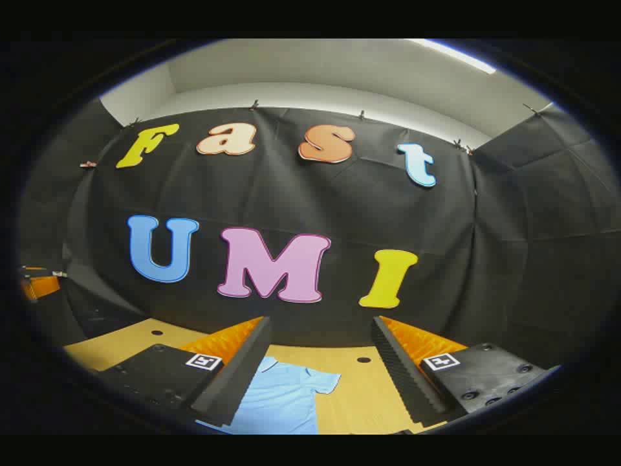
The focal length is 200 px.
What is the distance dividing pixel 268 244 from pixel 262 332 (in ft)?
1.87

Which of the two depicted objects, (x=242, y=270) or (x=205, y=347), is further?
(x=242, y=270)

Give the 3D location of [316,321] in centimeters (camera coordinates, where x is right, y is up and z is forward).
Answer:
(2.1, -40.0, 70.8)

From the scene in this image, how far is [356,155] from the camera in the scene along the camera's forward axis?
68.7cm

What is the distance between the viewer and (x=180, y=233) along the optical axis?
0.65 m

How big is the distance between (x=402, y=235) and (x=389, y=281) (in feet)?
0.70

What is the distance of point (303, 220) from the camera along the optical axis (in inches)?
26.70

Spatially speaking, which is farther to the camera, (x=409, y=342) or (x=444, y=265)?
(x=444, y=265)

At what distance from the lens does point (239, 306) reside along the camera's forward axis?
68.3cm

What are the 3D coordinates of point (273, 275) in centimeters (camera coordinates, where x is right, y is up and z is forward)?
(-13.4, -16.9, 67.6)

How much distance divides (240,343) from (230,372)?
34 mm

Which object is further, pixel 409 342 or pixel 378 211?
pixel 378 211

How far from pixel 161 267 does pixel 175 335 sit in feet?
1.24

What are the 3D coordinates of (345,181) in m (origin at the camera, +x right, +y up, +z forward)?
(0.122, 0.213, 0.680)

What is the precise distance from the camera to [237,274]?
2.182 feet

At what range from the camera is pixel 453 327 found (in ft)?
2.28

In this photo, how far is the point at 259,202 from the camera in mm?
668

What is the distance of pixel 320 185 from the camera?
0.68 m

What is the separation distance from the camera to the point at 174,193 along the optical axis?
0.65 meters

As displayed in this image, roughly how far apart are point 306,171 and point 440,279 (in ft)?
2.55

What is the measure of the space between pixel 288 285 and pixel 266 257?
0.451 feet
